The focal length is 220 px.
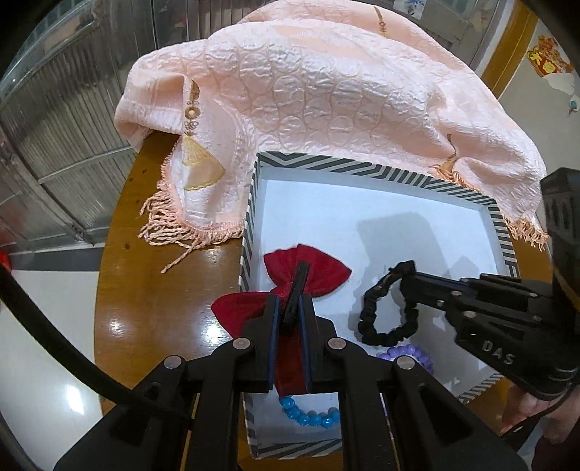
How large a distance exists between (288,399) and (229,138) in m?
0.208

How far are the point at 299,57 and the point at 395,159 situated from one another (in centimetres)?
17.9

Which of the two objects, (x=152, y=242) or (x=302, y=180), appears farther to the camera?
(x=302, y=180)

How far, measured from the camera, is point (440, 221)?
0.718 ft

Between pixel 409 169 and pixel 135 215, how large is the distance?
1.082 feet

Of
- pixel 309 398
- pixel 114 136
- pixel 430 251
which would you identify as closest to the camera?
pixel 309 398

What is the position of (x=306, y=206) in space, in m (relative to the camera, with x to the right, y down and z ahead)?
(0.014, -0.033, 0.199)

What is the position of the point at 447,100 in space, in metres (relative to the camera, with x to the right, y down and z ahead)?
(0.235, -0.214, 0.220)

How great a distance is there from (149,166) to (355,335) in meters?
0.273

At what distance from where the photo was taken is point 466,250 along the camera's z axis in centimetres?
21.0

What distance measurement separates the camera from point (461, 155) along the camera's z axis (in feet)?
0.837

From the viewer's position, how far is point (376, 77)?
15.7cm

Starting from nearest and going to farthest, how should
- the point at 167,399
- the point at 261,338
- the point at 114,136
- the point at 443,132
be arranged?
the point at 167,399 < the point at 261,338 < the point at 443,132 < the point at 114,136

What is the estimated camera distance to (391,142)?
0.236 metres

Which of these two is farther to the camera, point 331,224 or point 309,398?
point 331,224

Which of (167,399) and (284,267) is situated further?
(284,267)

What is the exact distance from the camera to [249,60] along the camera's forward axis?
14.2cm

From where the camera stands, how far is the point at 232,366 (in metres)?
0.064

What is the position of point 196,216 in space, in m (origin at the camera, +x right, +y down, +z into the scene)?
(-0.077, -0.022, 0.169)

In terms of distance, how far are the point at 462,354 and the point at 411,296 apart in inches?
4.60

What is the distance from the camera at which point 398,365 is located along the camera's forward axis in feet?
0.200

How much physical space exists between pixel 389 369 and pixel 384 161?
0.250 m

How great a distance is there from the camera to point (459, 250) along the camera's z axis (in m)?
0.208
